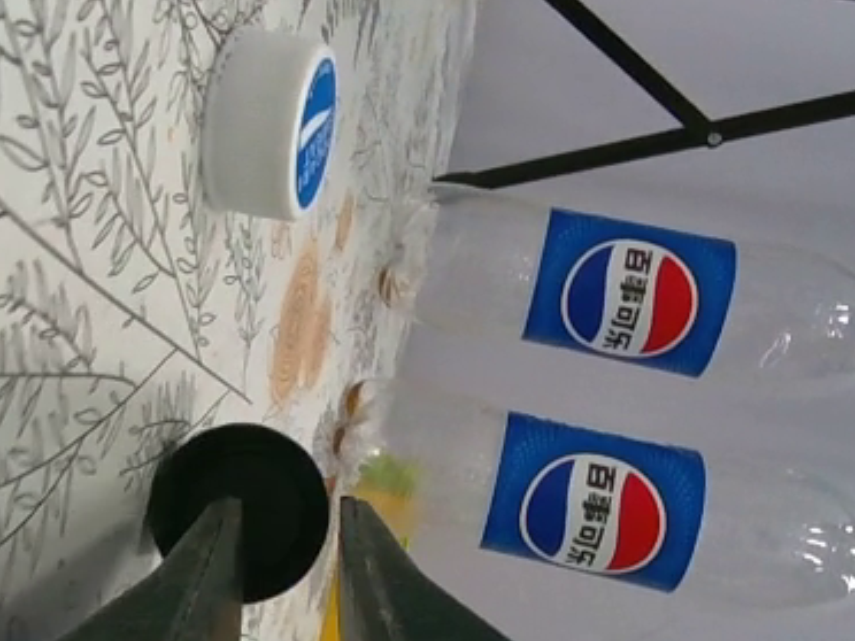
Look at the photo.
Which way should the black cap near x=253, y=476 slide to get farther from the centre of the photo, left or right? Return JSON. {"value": "left"}
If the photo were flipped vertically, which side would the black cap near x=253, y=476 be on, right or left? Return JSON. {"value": "left"}
